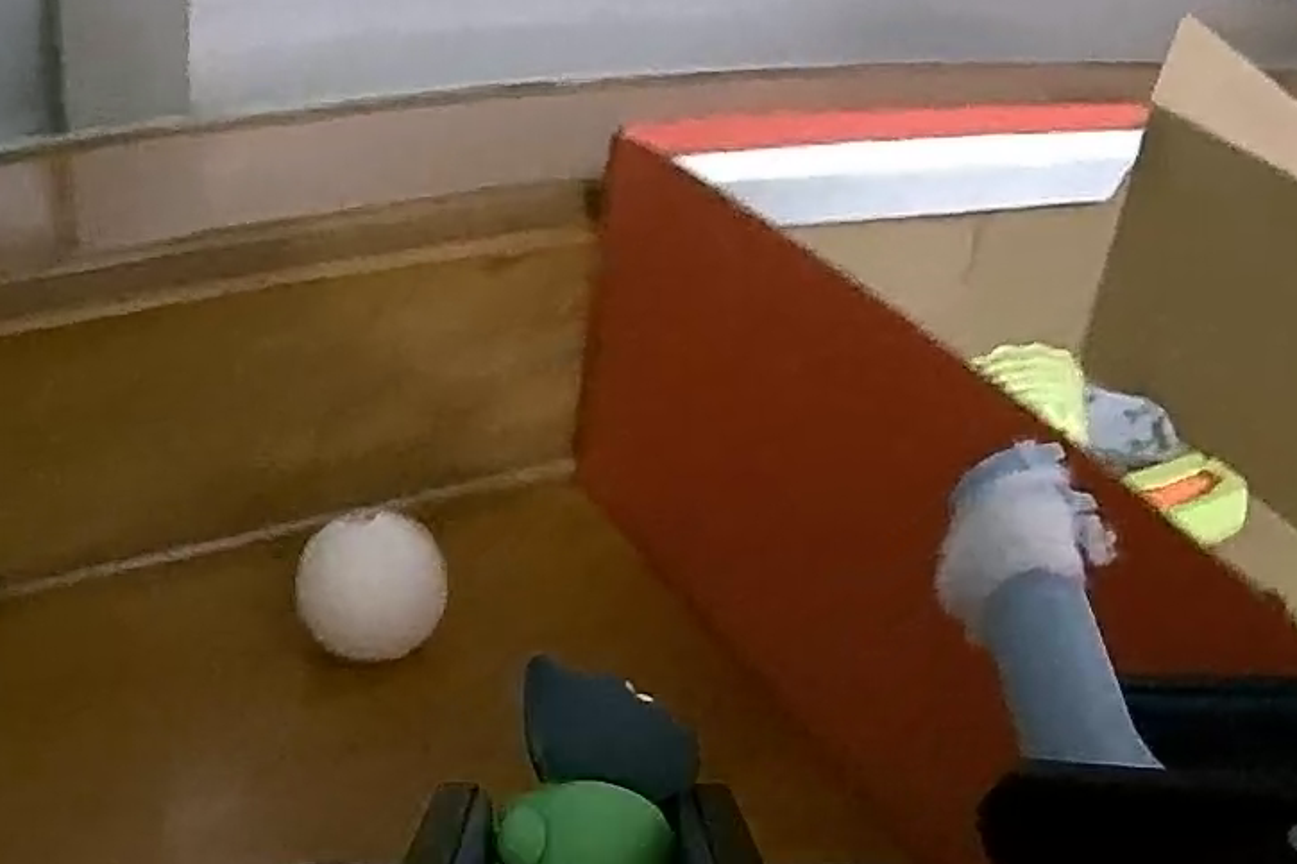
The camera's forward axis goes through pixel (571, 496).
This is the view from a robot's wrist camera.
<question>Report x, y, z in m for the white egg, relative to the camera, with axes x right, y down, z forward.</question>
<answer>(-0.057, 0.021, 0.339)</answer>
